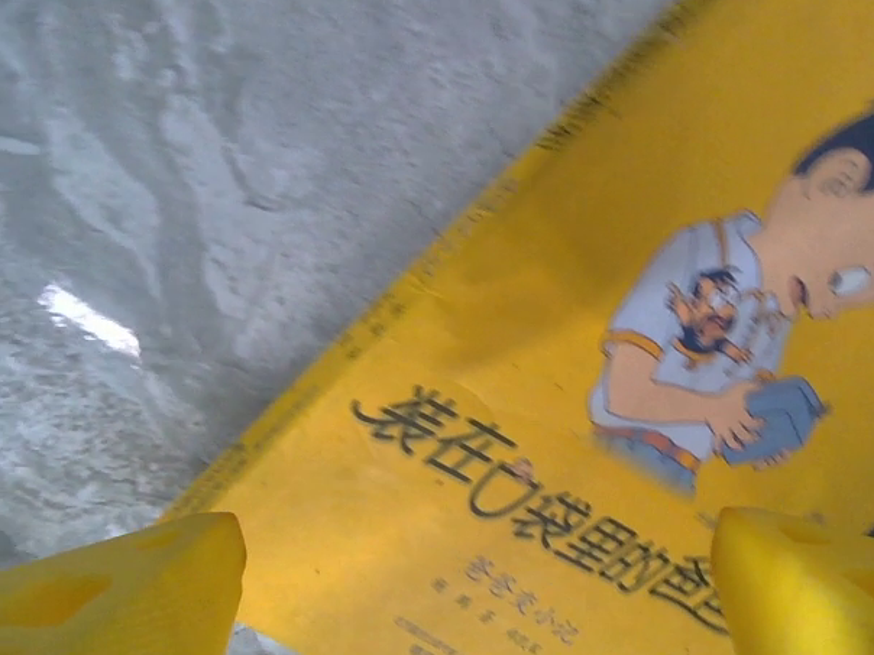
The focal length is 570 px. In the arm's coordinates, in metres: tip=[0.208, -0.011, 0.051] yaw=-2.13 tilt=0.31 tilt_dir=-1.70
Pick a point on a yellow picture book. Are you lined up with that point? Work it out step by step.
Yellow picture book: at (576, 417)
Where the gripper would land: (437, 456)
Gap right in the picture ~ 0.031 m
Gap up in the picture ~ 0.004 m
Picture right, in the arm's axes = (cos(yaw), sin(yaw)) = (cos(-2.13), sin(-2.13)) = (-0.531, -0.848)
Picture up, in the arm's axes = (-sin(yaw), cos(yaw)) = (0.848, -0.531)
Move = gap right * picture right + gap up * picture up = 0.031 * (-0.531, -0.848) + 0.004 * (0.848, -0.531) = (-0.013, -0.028) m
Target = tip + move = (0.208, -0.011) + (-0.013, -0.028) = (0.195, -0.039) m
Distance to move = sqrt((-0.013)**2 + (-0.028)**2) = 0.031 m
Lined up (within 0.02 m)? 0.031 >= 0.02, so no
